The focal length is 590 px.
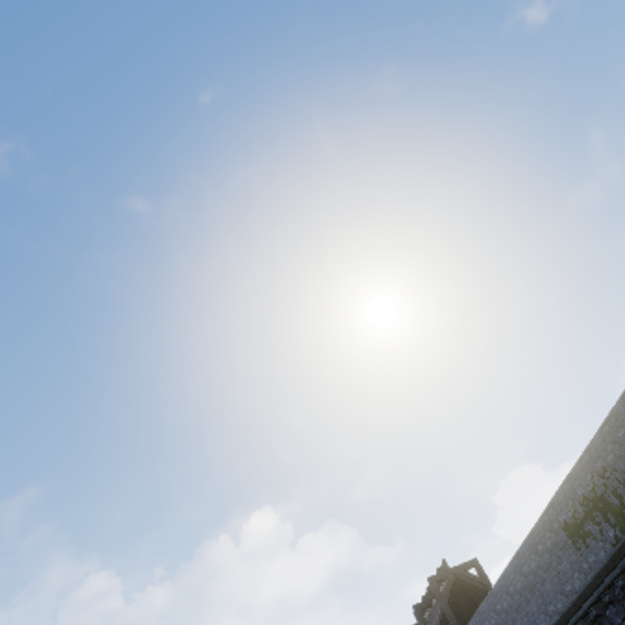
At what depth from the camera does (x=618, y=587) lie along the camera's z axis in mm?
18705

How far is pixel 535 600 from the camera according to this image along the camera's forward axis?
73.5 feet

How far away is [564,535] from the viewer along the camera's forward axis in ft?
66.9

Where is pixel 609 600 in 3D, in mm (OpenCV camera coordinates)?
(9670, 9092, 19191)

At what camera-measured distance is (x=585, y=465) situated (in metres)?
19.0

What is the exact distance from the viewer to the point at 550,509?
2088 cm

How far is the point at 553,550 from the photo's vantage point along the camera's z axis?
21.0m

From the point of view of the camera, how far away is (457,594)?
32.7 m

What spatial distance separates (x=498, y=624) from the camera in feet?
81.3

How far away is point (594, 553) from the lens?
758 inches

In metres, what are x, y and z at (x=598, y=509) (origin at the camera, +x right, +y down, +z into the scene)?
(9.25, 6.16, 18.80)
